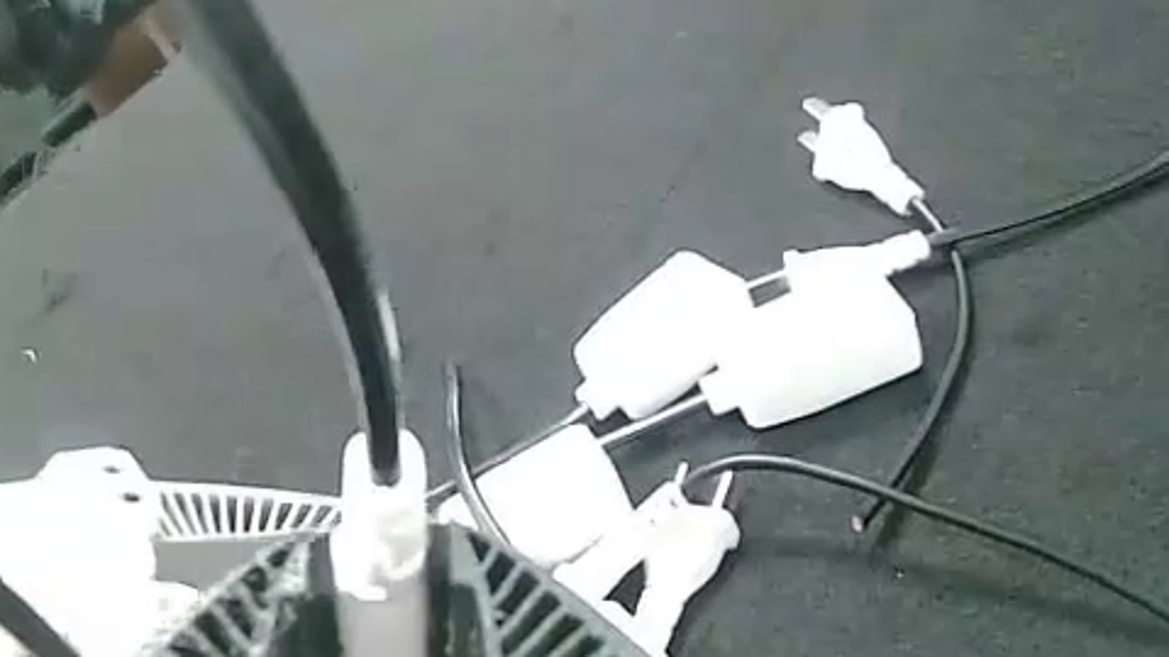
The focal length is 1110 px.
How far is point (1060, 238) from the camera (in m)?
0.31
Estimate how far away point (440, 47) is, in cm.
56.4
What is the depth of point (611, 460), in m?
0.33
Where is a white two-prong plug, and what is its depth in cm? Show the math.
Location: (379, 599)
Edge pixels: (336, 586), (429, 583)
Size in the image = sqrt((429 - 336)**2 + (586 - 583)**2) = 93 px
True size ~ 1.0 cm
Distance from the camera = focal length * true size / size in the image = 1110 * 1.0 / 93 = 11.9 cm
